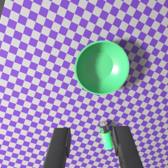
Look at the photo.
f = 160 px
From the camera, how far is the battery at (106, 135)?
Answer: 35.5 centimetres
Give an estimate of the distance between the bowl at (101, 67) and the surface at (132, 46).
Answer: 7.5 centimetres
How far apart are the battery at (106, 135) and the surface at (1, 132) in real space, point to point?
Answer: 23.9 centimetres
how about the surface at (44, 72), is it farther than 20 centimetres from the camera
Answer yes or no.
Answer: yes
